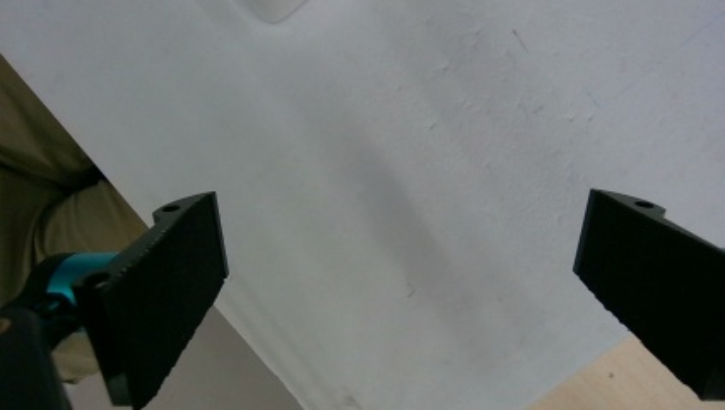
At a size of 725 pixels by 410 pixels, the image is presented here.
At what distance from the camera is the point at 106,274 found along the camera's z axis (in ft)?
0.20

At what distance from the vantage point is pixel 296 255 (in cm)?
22.3

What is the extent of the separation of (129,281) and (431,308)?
18.7 cm

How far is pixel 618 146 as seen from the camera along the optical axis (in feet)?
0.69

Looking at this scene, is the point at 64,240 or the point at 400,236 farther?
the point at 64,240

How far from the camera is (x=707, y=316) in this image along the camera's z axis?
66 mm

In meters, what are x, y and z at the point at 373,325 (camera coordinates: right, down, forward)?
(0.007, 0.074, 0.226)

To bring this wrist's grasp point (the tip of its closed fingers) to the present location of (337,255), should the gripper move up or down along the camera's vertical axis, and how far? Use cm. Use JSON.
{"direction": "down", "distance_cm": 2.4}

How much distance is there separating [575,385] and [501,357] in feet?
0.19

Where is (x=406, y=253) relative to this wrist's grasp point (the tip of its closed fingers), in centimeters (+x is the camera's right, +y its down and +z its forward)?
(1.7, 2.3, 10.9)

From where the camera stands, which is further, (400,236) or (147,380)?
(400,236)

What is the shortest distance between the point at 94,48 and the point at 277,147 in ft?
0.40

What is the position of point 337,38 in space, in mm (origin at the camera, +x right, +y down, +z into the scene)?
(-14, -94, 210)

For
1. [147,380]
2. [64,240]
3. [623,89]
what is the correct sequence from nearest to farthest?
[147,380] < [623,89] < [64,240]

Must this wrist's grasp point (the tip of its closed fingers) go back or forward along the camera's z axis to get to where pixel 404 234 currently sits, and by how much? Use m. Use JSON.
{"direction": "forward", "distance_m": 0.108}

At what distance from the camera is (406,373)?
0.23 m

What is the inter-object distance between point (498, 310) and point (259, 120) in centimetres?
18.1

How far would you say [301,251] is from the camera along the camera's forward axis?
0.731 ft

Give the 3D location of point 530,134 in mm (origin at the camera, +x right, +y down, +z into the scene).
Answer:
(97, -40, 212)

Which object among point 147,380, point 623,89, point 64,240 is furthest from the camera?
point 64,240

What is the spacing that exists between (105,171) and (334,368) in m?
0.18

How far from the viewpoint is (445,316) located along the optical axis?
22.4 cm

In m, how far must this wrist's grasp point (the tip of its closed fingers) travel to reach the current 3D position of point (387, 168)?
0.11

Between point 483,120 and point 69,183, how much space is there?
0.41m

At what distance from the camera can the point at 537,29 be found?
207 mm

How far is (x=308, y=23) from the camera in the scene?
210 millimetres
